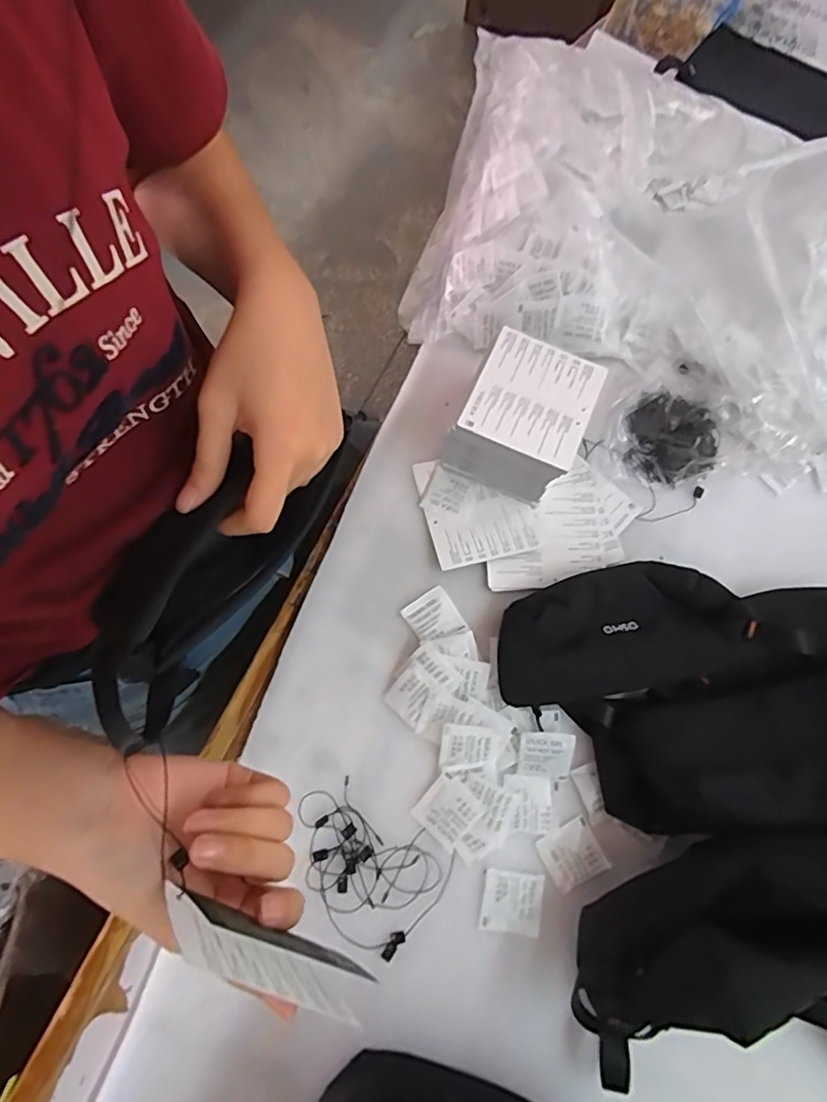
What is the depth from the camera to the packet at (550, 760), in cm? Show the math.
Edge pixels: (517, 756), (573, 756)
Real span across the view ~ 4.1 cm
Apparent span = 573 - 517 = 56 px
Focal length ~ 550 px
Distance = focal length * real span / apparent span = 550 * 4.1 / 56 = 40.3 cm
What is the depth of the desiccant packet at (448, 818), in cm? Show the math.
Edge pixels: (466, 786), (428, 833)
Real span across the view ~ 4.4 cm
Apparent span = sqrt((466 - 428)**2 + (833 - 786)**2) = 60 px
Distance = focal length * real span / apparent span = 550 * 4.4 / 60 = 40.3 cm
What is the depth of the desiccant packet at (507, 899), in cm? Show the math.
Edge pixels: (515, 871), (506, 933)
Real span across the view ~ 4.4 cm
Apparent span = sqrt((515 - 506)**2 + (933 - 871)**2) = 63 px
Distance = focal length * real span / apparent span = 550 * 4.4 / 63 = 38.4 cm
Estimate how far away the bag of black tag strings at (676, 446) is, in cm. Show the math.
Edge pixels: (623, 453), (717, 453)
Real span across the view ~ 8.2 cm
Apparent span = 717 - 623 = 94 px
Distance = focal length * real span / apparent span = 550 * 8.2 / 94 = 48.0 cm
